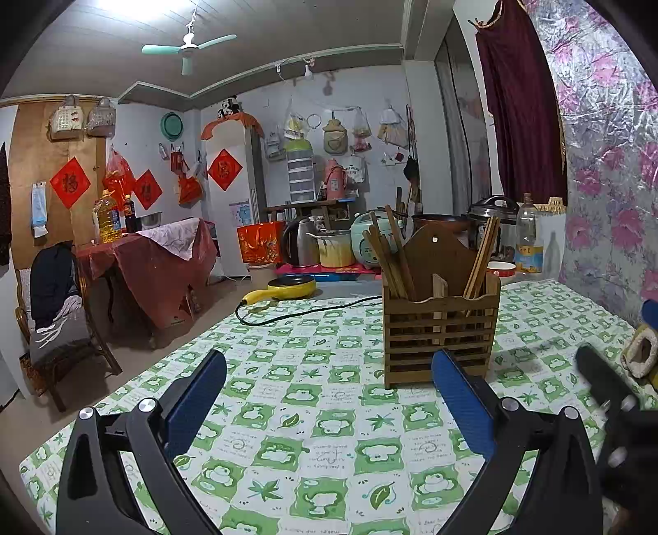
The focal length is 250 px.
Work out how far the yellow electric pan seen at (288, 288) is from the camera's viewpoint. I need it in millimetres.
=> 724 millimetres
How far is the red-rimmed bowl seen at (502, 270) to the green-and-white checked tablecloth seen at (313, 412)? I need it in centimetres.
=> 67.7 centimetres
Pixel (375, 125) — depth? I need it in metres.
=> 2.156 metres
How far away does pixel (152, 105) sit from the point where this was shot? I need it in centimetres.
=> 178.2 centimetres
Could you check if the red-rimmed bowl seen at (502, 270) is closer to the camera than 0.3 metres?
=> No
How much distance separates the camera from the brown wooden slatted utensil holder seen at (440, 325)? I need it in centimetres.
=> 27.1 centimetres
